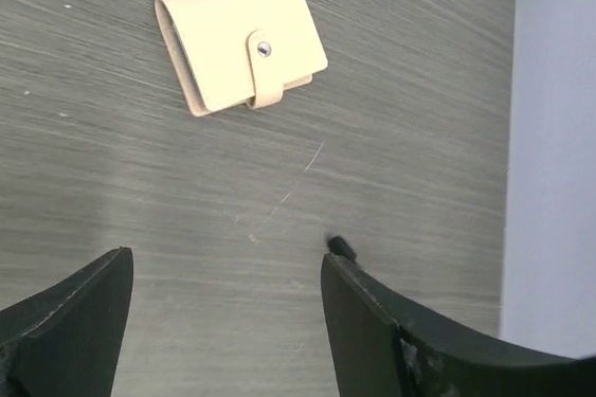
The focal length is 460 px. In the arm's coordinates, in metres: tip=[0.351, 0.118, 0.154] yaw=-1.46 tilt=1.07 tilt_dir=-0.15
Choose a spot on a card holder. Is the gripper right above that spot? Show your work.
Card holder: at (242, 41)
Where the gripper would land: (129, 265)
Gap right in the image ≈ 0.065 m
Gap up in the image ≈ 0.146 m
Image right, in the arm's axes = (cos(yaw), sin(yaw)) = (cos(-1.46), sin(-1.46)) = (0.111, -0.994)
Image up, in the arm's axes = (-sin(yaw), cos(yaw)) = (0.994, 0.111)
Move = gap right · image right + gap up · image up = 0.065 · (0.111, -0.994) + 0.146 · (0.994, 0.111) = (0.152, -0.048) m
Goal = tip + move = (0.351, 0.118) + (0.152, -0.048) = (0.503, 0.070) m
Length of the move = √(0.152² + (-0.048)²) = 0.159 m
Lined up (within 0.02 m)? 0.159 ≥ 0.02, so no
